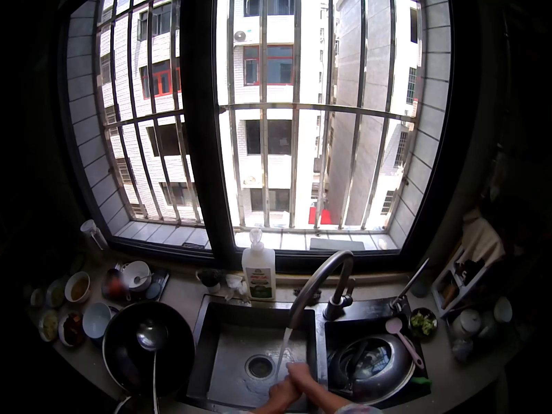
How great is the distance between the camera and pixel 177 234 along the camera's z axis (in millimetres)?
908

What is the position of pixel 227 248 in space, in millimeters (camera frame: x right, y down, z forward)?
(-153, 130, 649)

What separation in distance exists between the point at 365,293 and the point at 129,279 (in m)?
0.903

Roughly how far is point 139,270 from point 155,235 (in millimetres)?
255

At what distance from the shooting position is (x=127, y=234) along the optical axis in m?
0.869

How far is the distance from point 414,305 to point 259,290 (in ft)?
1.843

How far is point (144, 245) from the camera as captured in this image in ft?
2.564

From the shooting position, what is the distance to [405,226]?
76.6 cm

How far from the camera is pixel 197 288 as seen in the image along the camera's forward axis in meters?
0.691

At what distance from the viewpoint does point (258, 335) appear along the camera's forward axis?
68.9 cm

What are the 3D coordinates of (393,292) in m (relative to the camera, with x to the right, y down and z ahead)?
(0.428, 0.319, 0.652)

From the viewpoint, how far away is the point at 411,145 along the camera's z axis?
26.36 inches

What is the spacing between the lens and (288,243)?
86.5 centimetres

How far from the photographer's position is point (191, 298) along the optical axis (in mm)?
651

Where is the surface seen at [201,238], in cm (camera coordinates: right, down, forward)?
(-32.3, 14.0, 88.2)
